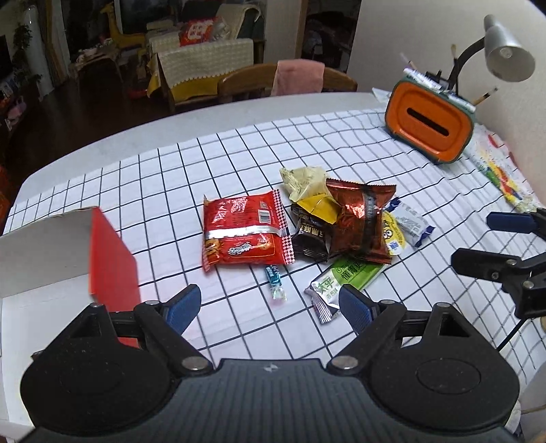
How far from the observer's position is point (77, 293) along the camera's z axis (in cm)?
24.9

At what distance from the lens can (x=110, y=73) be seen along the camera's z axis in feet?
8.139

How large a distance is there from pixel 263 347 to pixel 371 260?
15.5 cm

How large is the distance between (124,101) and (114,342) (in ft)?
8.876

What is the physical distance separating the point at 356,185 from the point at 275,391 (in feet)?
0.873

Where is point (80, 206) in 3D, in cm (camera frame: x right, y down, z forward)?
(-31.0, -3.5, 33.3)

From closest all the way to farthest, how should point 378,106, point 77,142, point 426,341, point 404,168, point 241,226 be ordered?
point 426,341 < point 241,226 < point 404,168 < point 378,106 < point 77,142

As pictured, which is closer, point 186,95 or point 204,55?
point 204,55

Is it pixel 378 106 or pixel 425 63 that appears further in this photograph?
pixel 425 63

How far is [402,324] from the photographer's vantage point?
0.258 ft

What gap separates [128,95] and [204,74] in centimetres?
109.0

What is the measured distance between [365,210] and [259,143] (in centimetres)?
25.3

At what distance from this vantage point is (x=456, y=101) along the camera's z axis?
0.359m

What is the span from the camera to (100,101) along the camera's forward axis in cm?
203.8

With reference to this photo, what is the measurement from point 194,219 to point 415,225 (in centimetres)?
31.3

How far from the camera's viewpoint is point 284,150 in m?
0.433

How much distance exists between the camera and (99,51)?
6.702ft

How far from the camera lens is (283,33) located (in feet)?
5.388

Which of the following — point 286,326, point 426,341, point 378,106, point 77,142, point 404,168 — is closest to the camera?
point 426,341

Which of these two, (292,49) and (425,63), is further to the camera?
(292,49)

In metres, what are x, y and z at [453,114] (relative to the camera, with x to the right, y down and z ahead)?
(0.354, -0.220, 0.366)

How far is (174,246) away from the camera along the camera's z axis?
0.306 meters

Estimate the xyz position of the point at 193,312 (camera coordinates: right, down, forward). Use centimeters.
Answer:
(-3.9, 4.3, 12.0)
